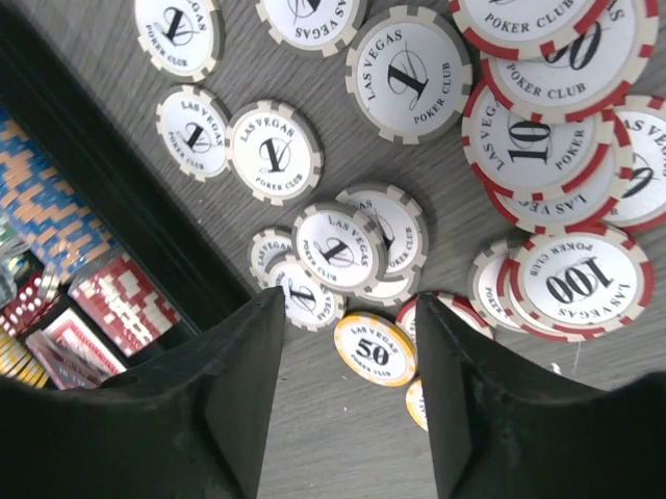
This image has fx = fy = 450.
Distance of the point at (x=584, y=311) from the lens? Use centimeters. approximately 13.8 cm
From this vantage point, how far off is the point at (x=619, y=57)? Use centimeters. approximately 10.1 cm
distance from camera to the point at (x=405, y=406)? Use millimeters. approximately 214 mm
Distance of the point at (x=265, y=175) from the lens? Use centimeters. approximately 17.3 cm
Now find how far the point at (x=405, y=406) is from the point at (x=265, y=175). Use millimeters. approximately 127 mm
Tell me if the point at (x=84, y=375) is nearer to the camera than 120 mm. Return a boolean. false
